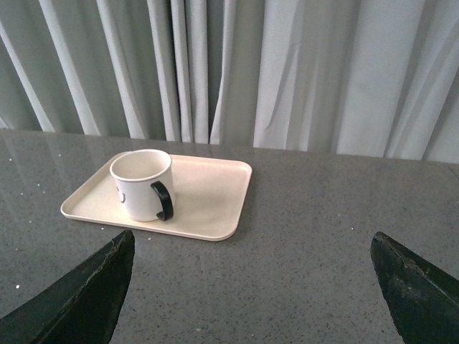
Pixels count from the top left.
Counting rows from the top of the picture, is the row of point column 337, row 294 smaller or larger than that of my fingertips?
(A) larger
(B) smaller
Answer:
A
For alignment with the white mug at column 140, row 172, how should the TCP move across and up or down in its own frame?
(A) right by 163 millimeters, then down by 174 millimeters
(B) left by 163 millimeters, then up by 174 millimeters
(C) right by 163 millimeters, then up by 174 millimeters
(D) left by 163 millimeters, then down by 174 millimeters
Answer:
D
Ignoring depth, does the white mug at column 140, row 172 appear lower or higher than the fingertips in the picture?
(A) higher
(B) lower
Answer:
A
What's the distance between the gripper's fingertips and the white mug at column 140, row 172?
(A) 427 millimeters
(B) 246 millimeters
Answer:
A
